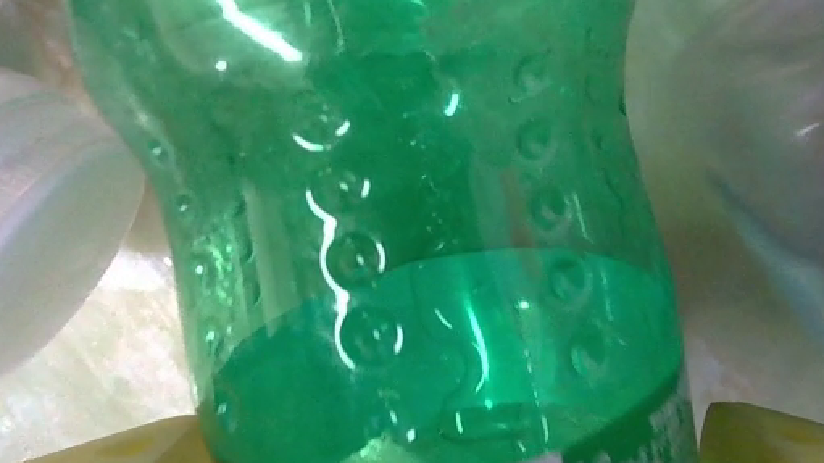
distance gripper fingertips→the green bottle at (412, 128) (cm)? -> 4.8 centimeters.
